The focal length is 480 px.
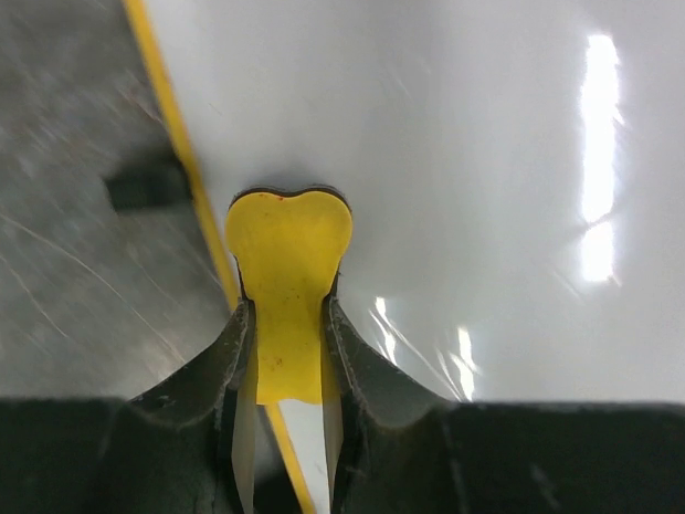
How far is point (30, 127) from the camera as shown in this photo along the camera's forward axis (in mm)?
152

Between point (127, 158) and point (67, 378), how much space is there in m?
0.086

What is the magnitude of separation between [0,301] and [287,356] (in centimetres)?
10.5

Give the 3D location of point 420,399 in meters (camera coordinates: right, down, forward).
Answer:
(0.012, 0.023, 0.079)

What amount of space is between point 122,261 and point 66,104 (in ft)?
0.192

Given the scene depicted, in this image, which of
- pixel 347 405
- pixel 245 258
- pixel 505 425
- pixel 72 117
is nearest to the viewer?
pixel 505 425

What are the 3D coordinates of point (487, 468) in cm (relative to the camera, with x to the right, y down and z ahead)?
(1.0, 1.4, 3.3)

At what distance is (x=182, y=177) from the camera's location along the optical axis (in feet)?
0.577

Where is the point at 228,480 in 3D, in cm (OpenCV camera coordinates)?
(-1.5, 2.9, 6.0)

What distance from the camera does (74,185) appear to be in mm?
161

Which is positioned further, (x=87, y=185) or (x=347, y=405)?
(x=87, y=185)

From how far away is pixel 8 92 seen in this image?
14.7cm

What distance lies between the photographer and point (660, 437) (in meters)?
0.035

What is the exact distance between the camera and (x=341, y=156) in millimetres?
173

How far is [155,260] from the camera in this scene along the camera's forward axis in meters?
0.180

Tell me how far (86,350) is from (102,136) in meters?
0.081

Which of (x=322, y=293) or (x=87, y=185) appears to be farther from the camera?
(x=87, y=185)

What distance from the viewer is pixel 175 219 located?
0.181 meters

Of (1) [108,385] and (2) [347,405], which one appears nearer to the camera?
(2) [347,405]

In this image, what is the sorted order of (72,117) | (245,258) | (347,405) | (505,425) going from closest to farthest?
(505,425)
(347,405)
(245,258)
(72,117)

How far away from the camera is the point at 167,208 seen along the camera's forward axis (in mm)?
179

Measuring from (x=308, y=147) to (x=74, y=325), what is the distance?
0.358 feet
